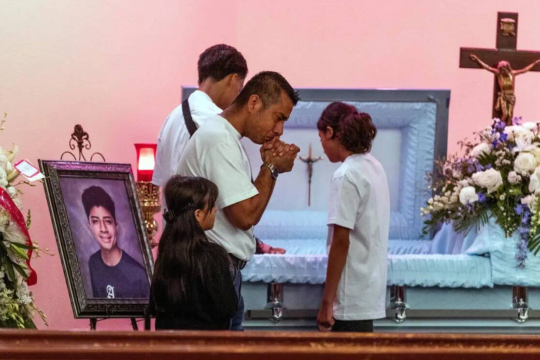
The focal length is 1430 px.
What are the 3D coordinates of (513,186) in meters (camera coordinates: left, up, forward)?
(-1.35, -0.04, 7.93)

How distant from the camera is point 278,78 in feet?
15.9

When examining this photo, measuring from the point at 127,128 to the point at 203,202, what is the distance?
5.11m

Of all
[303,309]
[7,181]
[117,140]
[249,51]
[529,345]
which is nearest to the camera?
[529,345]

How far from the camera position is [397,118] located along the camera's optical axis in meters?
10.3

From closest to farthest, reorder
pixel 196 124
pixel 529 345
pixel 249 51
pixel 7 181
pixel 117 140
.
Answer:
pixel 529 345 < pixel 7 181 < pixel 196 124 < pixel 117 140 < pixel 249 51

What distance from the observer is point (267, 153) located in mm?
4738

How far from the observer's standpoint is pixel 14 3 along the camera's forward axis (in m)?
7.51

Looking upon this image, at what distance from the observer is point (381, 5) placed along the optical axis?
12.3 metres

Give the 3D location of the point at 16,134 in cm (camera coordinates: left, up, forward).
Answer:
(135, 24, 764)

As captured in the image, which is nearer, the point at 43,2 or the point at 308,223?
the point at 43,2

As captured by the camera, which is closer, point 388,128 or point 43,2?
point 43,2

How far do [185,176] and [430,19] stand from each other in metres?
7.97

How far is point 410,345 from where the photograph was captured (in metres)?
1.02

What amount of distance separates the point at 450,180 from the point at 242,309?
4156mm

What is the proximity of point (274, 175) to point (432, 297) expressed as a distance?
318 centimetres

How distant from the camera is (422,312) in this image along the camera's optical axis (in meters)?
7.63

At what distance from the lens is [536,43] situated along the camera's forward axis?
12691mm

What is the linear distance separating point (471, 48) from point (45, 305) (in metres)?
5.01

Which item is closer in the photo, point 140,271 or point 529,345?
point 529,345

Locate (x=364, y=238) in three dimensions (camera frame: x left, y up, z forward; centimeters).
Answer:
(-42, -26, 629)

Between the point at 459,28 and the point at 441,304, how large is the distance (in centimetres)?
516

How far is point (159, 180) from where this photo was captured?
6606 millimetres
